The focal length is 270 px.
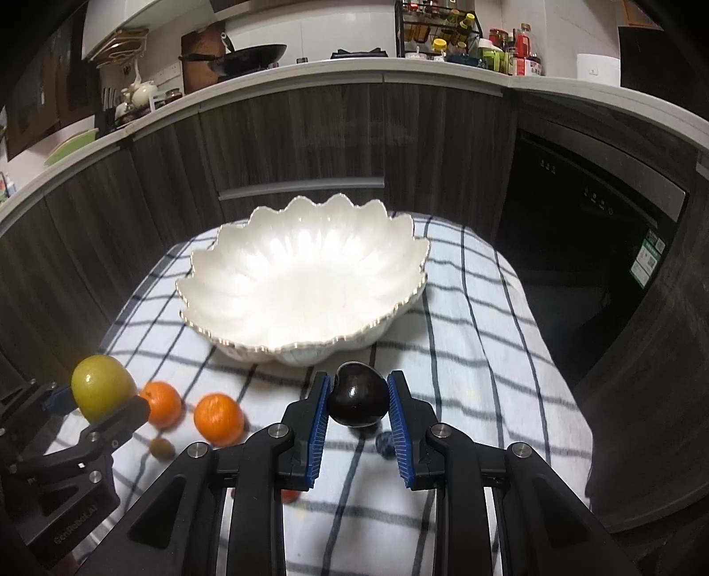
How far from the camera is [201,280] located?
0.295 metres

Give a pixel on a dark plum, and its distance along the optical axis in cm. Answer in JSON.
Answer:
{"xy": [356, 392], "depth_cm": 10.6}

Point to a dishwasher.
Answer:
[590,212]

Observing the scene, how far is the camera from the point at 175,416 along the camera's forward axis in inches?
7.90

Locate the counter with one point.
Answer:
(354, 66)

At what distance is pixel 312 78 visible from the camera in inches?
22.36

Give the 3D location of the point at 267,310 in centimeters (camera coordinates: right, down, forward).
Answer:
(-10.6, 0.6, 30.8)

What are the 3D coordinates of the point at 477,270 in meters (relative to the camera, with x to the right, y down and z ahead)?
(0.162, -0.047, 0.346)

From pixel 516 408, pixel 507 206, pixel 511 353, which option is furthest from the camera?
pixel 507 206

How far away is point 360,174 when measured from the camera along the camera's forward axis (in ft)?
2.584

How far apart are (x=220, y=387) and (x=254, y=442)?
21.0cm

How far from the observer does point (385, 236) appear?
1.138 feet

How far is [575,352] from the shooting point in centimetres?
44.7

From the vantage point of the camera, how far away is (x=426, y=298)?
31.4 cm

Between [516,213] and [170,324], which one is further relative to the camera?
[516,213]

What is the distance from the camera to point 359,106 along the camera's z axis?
63.2cm

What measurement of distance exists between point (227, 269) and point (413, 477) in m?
0.348

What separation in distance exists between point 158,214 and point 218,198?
1.082ft

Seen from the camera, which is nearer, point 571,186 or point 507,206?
point 571,186

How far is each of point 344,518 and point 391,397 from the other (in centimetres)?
12.7
